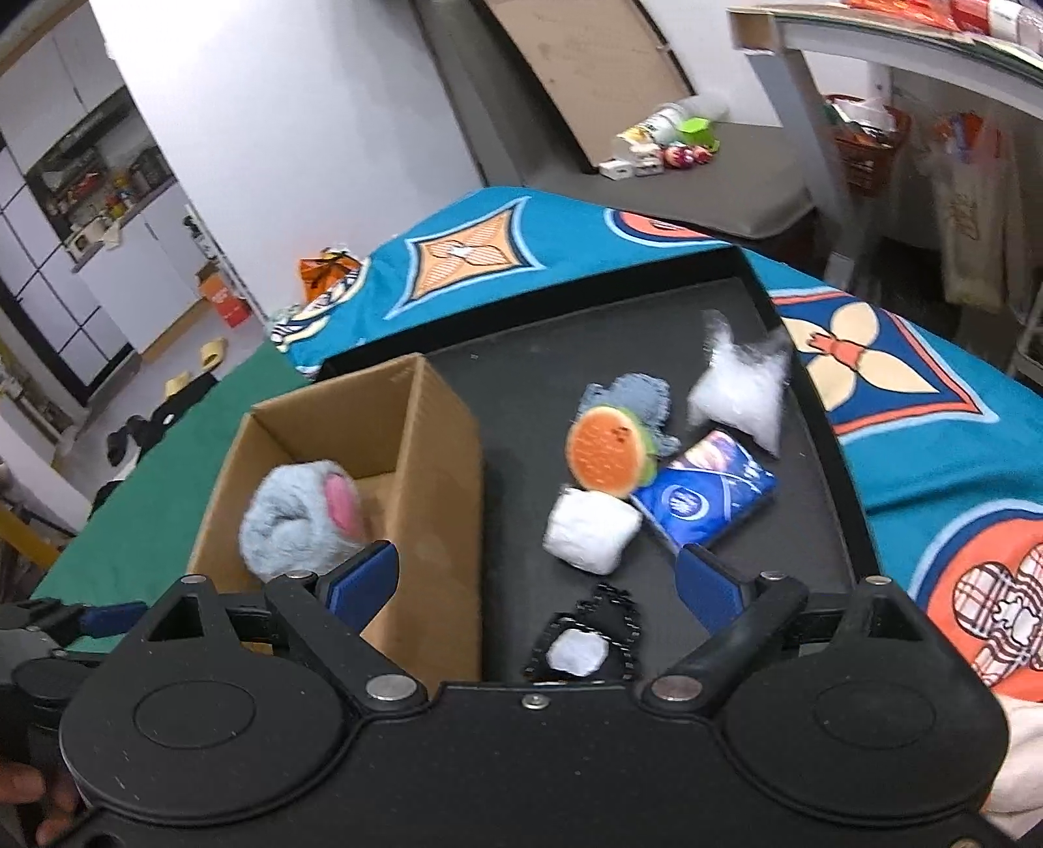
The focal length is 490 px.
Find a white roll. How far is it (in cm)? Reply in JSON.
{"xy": [590, 532], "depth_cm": 25.8}
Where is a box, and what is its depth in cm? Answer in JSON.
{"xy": [429, 456], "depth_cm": 25.9}
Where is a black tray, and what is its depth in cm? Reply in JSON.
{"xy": [535, 385], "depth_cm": 38.2}
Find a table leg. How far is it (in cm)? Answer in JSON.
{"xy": [802, 131], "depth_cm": 36.3}
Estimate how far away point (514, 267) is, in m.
0.515
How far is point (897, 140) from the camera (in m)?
0.429
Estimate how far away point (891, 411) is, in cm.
26.9
